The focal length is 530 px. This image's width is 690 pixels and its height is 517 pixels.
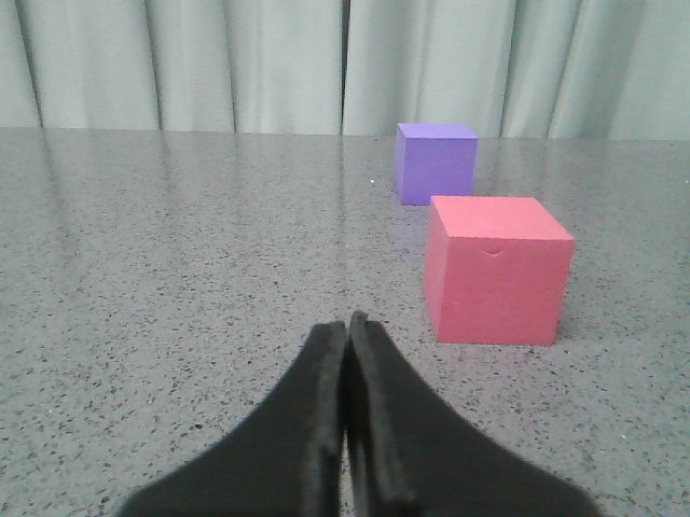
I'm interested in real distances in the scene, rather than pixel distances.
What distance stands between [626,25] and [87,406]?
2.350 ft

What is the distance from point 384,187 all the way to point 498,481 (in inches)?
17.71

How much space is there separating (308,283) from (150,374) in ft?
0.363

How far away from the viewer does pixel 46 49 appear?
0.664m

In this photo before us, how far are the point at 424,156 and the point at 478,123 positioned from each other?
11.58 inches

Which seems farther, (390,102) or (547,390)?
(390,102)

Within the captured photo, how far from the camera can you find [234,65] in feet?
2.218

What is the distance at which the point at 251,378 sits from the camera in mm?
243

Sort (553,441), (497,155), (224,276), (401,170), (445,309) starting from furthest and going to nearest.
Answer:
(497,155), (401,170), (224,276), (445,309), (553,441)

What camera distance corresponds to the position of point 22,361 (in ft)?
0.830

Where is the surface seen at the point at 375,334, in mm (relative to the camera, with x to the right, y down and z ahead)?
(6, 21, 112)

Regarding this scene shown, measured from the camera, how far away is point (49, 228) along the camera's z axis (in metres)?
0.399

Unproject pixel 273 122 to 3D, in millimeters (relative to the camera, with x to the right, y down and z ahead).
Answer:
(-97, -150, 704)

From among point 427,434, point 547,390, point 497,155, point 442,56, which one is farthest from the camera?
point 442,56

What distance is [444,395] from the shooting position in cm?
24.1

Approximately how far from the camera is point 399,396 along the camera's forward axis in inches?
3.33

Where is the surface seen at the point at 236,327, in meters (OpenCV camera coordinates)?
(-0.058, 0.050, 0.281)

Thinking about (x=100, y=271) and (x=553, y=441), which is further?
(x=100, y=271)

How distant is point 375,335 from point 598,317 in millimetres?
231

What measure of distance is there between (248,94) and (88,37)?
198 mm

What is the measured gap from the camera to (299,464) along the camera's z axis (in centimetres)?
6.5

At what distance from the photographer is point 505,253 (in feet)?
0.824

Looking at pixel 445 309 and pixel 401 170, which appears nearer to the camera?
pixel 445 309
